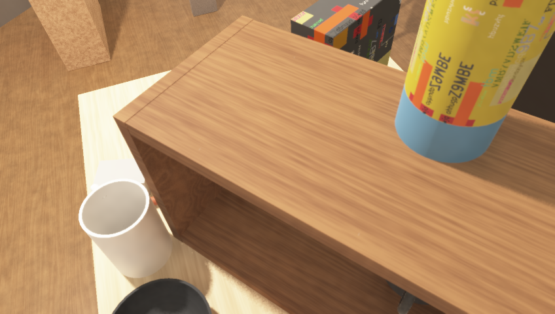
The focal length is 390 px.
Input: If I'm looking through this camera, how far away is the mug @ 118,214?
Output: 0.495 meters
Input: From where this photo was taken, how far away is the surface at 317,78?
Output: 0.373 meters
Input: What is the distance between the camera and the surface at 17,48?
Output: 2.345 meters
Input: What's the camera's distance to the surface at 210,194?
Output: 0.527 meters
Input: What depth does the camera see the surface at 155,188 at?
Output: 0.425 meters
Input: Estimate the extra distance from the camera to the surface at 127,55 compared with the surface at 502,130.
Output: 1.930 meters
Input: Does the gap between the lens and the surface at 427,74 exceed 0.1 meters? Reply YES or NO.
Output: YES
